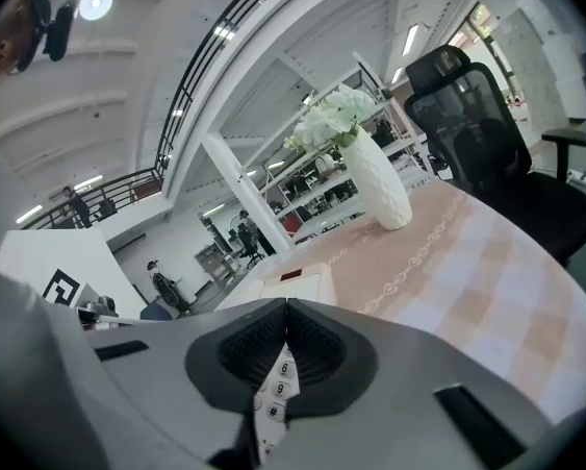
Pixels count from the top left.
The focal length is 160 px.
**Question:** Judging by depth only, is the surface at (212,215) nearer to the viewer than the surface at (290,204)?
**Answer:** no

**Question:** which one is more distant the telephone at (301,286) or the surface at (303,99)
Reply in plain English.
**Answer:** the surface at (303,99)

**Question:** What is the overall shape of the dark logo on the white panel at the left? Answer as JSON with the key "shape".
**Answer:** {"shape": "square"}

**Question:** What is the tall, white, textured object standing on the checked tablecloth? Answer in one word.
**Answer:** Vase

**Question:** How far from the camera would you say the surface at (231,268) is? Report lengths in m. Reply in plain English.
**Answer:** Close to 5.09m.

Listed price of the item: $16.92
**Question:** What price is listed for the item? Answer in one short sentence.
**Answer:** The listed price is $16.92.

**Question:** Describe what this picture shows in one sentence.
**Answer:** A tilted view from a gripper camera shows a table with a checked cloth and a white vase of pale flowers, with a black mesh office chair beside it and shelves and a railed upper level in the large room behind.

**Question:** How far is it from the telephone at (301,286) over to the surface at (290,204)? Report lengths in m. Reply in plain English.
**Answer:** Best guess: 2.15m.

